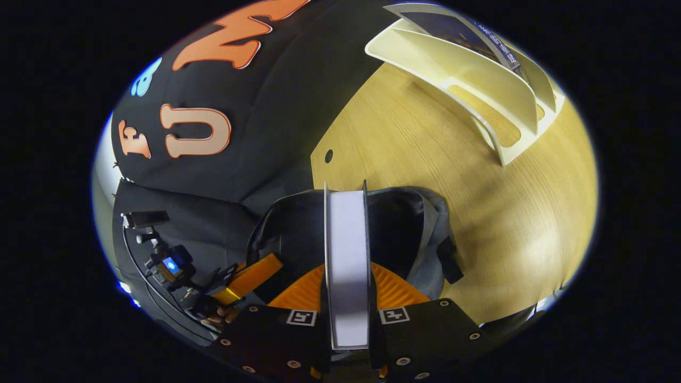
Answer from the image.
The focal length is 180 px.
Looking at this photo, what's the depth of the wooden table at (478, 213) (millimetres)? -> about 188 millimetres
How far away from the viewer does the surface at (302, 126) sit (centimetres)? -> about 62.9 centimetres
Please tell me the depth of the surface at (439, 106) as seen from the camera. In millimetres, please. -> about 253 millimetres
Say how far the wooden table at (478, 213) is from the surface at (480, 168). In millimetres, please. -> about 77 millimetres
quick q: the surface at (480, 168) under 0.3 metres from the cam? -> yes
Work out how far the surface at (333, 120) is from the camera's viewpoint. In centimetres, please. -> about 64.8 centimetres
